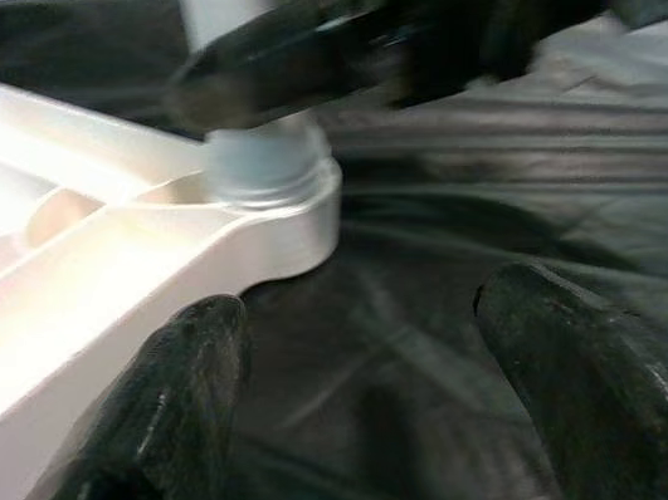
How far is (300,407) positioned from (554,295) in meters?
0.099

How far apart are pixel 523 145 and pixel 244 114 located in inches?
7.19

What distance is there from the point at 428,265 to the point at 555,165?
106 millimetres

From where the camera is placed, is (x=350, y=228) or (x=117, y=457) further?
(x=350, y=228)

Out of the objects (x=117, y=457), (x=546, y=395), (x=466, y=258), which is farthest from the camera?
(x=466, y=258)

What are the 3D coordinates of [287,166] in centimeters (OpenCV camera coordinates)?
(-1.8, -3.1, 19.3)

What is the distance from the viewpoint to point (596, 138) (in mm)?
287

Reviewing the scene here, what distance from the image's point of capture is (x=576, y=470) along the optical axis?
72 millimetres

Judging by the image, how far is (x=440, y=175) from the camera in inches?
10.31

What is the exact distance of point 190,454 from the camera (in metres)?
0.066

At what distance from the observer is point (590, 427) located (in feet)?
0.224

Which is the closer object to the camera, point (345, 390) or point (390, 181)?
point (345, 390)

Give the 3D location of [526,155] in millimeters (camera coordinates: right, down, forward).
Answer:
(102, -50, 274)

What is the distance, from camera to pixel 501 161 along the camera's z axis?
27.1 cm

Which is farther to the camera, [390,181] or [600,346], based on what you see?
[390,181]

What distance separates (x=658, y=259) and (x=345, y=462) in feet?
0.495

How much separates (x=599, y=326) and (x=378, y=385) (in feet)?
0.336

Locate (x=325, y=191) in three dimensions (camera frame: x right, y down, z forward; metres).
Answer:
(-0.004, -0.024, 0.209)

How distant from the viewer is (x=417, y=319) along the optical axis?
188 millimetres

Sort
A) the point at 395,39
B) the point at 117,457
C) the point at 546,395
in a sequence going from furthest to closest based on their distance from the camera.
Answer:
the point at 395,39
the point at 546,395
the point at 117,457

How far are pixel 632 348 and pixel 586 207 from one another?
0.618 ft

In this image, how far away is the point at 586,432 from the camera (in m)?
0.069

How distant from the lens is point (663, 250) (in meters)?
0.211
